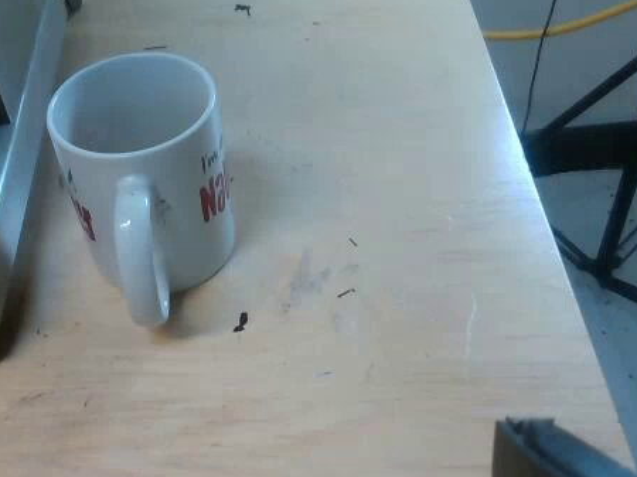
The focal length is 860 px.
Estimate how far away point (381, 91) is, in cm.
55.1
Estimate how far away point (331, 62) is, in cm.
57.8
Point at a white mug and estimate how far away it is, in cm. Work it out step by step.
Pixel: (135, 121)
Endpoints: (115, 57), (189, 286)
Size in the image = sqrt((189 - 115)**2 + (286 - 57)**2) = 241 px
Physical size ~ 12.1 cm
Depth = focal length * physical size / size in the image = 860 * 12.1 / 241 = 43.2 cm
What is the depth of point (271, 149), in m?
0.53
